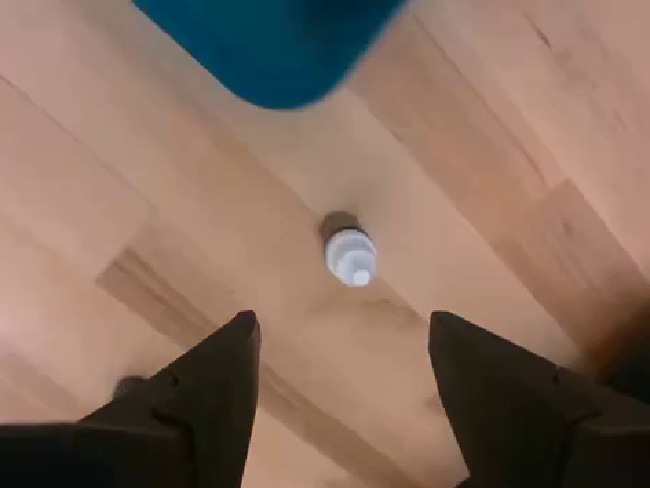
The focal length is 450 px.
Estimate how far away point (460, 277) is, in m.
0.20
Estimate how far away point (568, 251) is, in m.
0.20
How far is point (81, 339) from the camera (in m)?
0.20
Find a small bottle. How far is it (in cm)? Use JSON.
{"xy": [349, 248], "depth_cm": 16.8}
